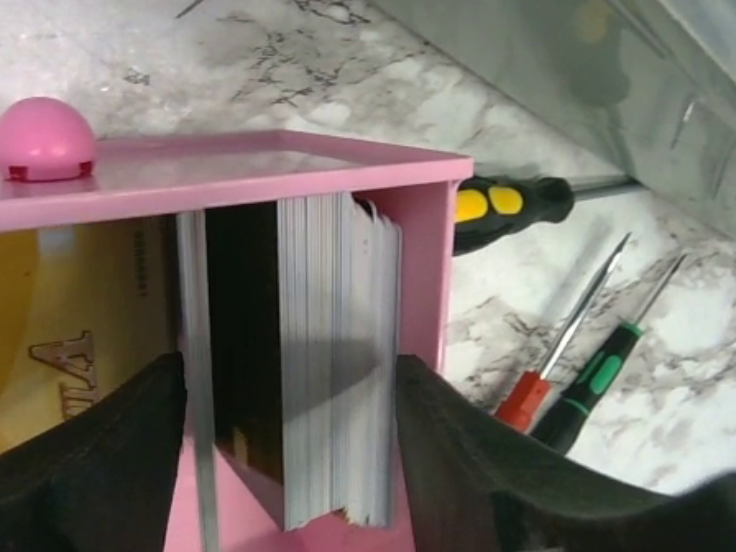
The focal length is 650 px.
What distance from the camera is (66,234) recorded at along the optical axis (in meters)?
0.156

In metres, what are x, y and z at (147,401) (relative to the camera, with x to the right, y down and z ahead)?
(-0.040, 0.023, 0.114)

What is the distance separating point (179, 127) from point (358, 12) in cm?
6.6

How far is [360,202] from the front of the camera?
137 mm

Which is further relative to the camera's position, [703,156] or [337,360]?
[703,156]

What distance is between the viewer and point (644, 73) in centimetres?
14.8

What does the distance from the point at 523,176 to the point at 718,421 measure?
0.272m

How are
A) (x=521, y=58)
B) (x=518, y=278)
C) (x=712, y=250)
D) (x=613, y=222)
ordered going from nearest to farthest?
(x=521, y=58) < (x=518, y=278) < (x=613, y=222) < (x=712, y=250)

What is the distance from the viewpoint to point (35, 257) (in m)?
0.153

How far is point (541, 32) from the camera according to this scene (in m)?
0.156

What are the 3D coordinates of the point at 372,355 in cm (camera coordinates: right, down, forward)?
(0.1, 1.8, 14.9)

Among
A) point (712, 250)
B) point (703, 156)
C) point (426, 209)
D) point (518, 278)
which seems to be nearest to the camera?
point (426, 209)

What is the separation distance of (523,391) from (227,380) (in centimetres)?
15.2

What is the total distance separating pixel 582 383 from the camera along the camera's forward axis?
311 mm

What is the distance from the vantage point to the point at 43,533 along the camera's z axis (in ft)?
0.231

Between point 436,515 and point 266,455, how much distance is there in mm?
57

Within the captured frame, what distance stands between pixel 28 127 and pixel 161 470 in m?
0.070

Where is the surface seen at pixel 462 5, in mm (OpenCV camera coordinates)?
(23, -67, 164)

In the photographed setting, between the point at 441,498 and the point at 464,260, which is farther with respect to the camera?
the point at 464,260

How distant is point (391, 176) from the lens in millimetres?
121

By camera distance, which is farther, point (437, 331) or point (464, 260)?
point (464, 260)

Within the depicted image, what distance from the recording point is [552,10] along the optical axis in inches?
5.41

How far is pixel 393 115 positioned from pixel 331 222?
0.093 metres
